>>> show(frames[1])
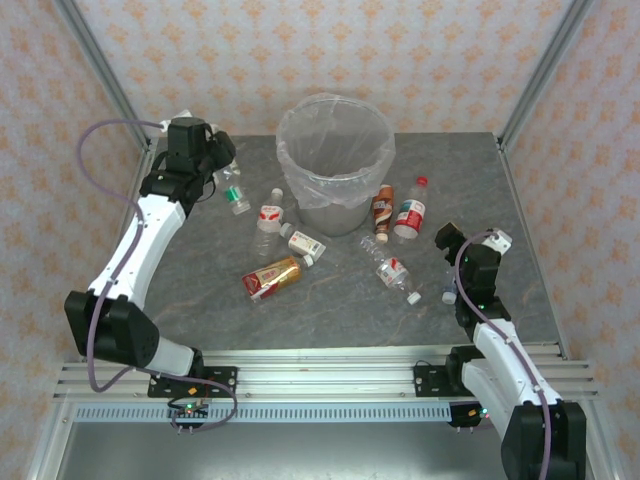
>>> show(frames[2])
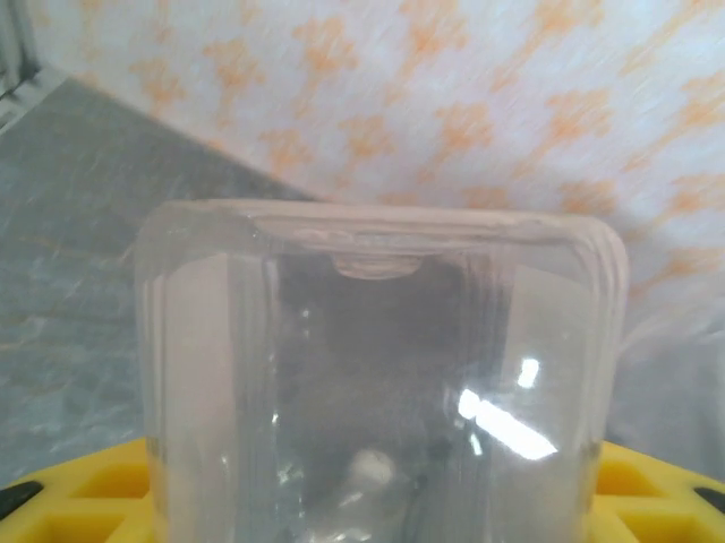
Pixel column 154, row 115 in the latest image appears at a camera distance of 47 cm.
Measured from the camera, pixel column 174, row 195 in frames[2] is 44 cm away.
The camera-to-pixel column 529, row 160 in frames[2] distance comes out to 42 cm.
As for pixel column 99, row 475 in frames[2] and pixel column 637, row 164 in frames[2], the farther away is pixel column 637, row 164 in frames[2].
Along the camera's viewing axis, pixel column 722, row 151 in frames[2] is 37 cm out.
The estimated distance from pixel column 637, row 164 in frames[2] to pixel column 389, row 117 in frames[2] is 22 cm.
